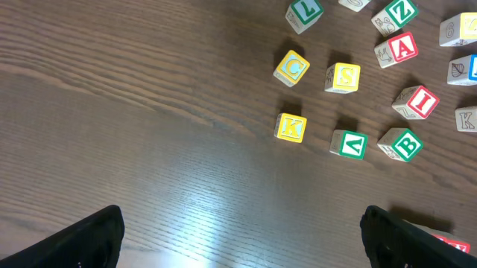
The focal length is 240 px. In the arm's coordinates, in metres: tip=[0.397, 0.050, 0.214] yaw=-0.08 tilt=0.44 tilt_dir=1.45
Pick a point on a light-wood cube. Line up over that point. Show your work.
Light-wood cube: pixel (457, 33)
Spot straight below the gripper: (236, 156)
Offset right in the picture ≈ 0.261 m
Offset up in the picture ≈ 0.152 m
Picture right, in the arm's axes = (cos(yaw), sin(yaw)) = (cos(-0.08), sin(-0.08)) = (0.997, -0.080)
Picture up, in the arm's axes = (-sin(yaw), cos(yaw)) = (0.080, 0.997)
Move = offset right · picture right + offset up · picture up = 0.261 · (0.997, -0.080) + 0.152 · (0.080, 0.997) = (0.272, 0.131) m
New position = tip + move = (0.397, 0.050) + (0.272, 0.131) = (0.669, 0.181) m
Distance to move = √(0.272² + 0.131²) = 0.302 m
Already lined up (within 0.02 m)? 0.302 ≥ 0.02, so no
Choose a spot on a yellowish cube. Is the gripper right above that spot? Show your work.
Yellowish cube: pixel (291, 126)
Spot straight below the gripper: (236, 156)
Offset right in the picture ≈ 0.064 m
Offset up in the picture ≈ 0.040 m
Picture right, in the arm's axes = (cos(yaw), sin(yaw)) = (cos(-0.08), sin(-0.08)) = (0.997, -0.080)
Picture up, in the arm's axes = (-sin(yaw), cos(yaw)) = (0.080, 0.997)
Move = offset right · picture right + offset up · picture up = 0.064 · (0.997, -0.080) + 0.040 · (0.080, 0.997) = (0.067, 0.035) m
New position = tip + move = (0.397, 0.050) + (0.067, 0.035) = (0.464, 0.085) m
Distance to move = √(0.067² + 0.035²) = 0.076 m
Lined up (within 0.02 m)? 0.076 ≥ 0.02, so no
